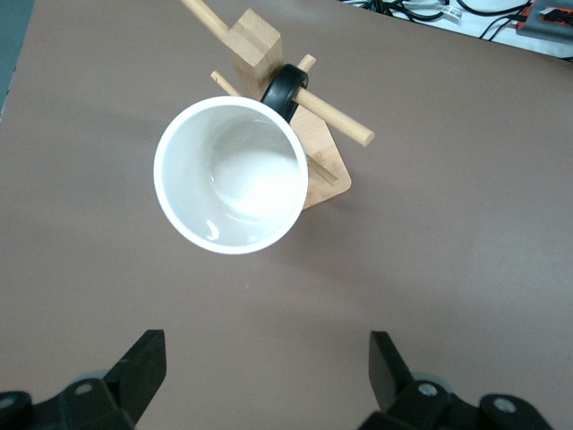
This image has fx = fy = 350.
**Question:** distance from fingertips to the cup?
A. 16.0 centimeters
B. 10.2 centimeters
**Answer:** A

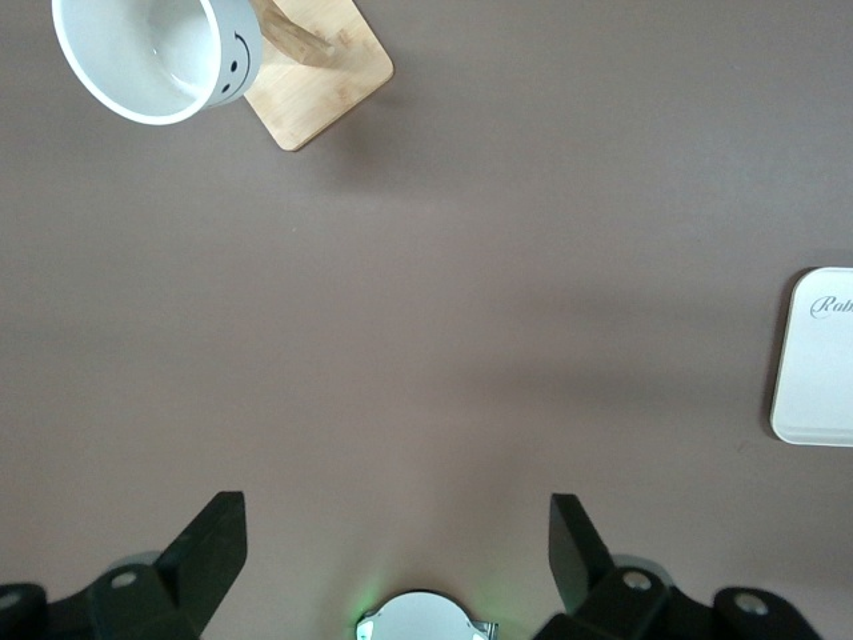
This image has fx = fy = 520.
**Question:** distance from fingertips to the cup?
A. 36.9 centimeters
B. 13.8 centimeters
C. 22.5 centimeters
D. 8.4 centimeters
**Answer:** A

